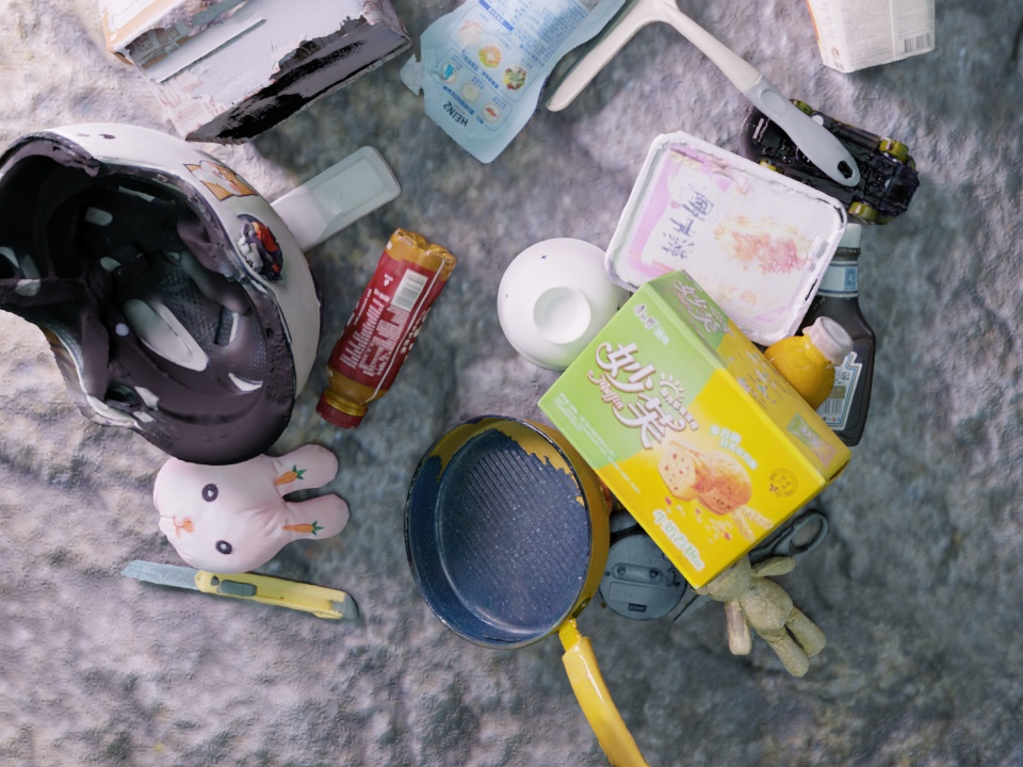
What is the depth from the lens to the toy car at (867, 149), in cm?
82.6
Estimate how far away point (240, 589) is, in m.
0.895
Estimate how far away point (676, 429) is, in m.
0.754
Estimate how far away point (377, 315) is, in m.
0.807
